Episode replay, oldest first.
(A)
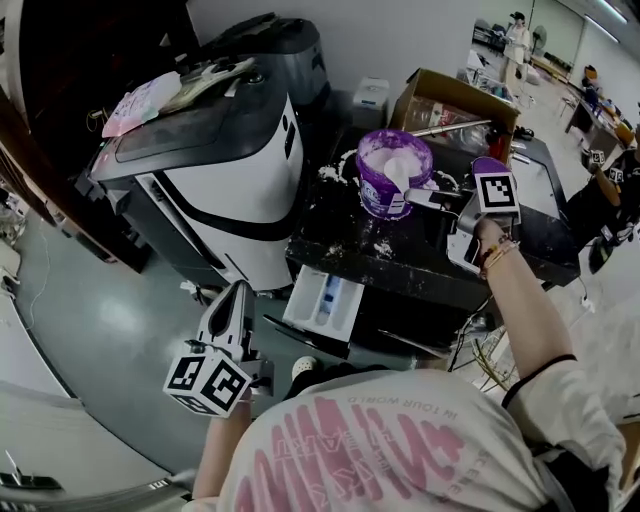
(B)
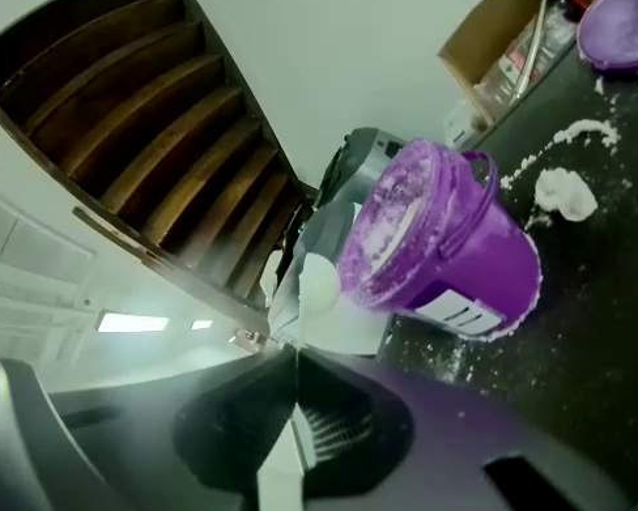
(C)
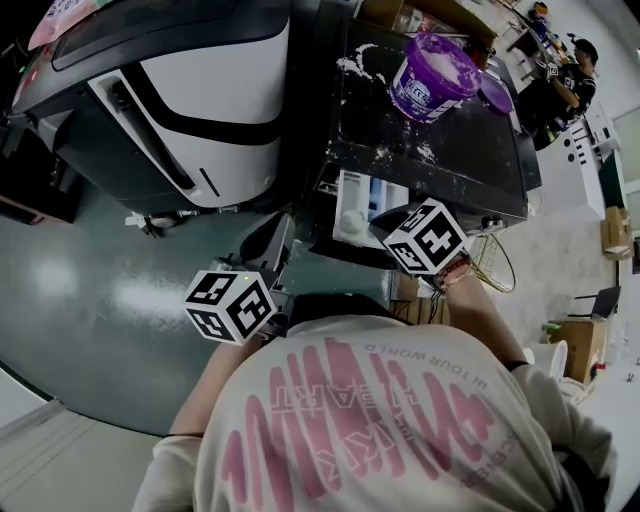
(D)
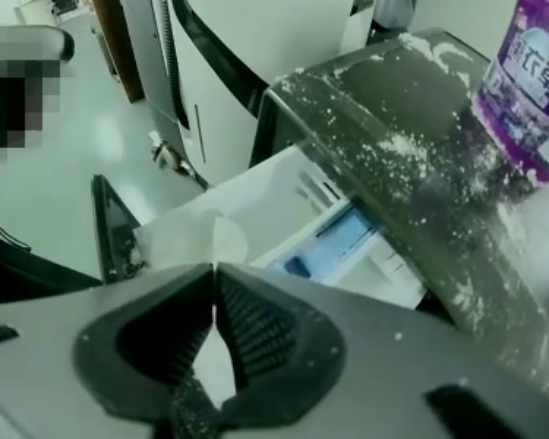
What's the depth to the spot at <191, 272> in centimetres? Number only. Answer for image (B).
105.2
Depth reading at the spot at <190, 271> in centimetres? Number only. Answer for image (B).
104.4
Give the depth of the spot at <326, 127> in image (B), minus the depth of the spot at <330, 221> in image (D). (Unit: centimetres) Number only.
108.5
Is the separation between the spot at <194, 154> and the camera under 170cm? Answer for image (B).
yes
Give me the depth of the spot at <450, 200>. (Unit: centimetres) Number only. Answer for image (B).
10.2
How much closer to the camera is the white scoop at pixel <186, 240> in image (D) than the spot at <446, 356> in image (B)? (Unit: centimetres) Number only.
5.3
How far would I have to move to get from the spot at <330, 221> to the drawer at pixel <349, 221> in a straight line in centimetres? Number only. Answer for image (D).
1.9
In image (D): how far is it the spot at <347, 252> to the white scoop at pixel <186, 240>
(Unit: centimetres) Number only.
12.2
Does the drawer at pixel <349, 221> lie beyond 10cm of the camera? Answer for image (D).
yes
